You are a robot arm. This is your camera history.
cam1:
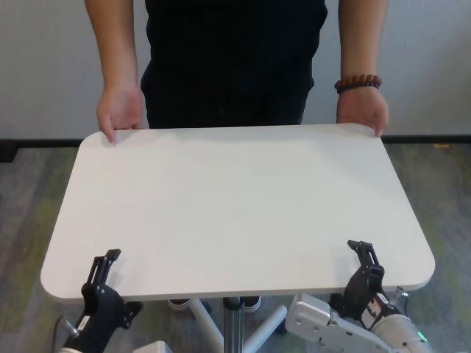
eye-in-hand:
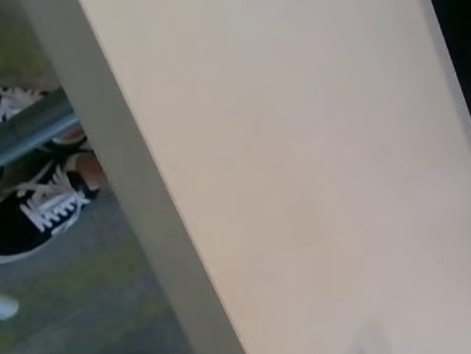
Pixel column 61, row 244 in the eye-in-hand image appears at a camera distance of 969mm.
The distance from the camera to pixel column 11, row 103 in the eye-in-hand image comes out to 888mm.
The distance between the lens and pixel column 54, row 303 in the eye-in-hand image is 923mm.
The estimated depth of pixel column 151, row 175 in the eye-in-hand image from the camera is 117mm.
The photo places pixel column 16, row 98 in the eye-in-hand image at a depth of 894mm.
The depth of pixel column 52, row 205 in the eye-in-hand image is 886mm.
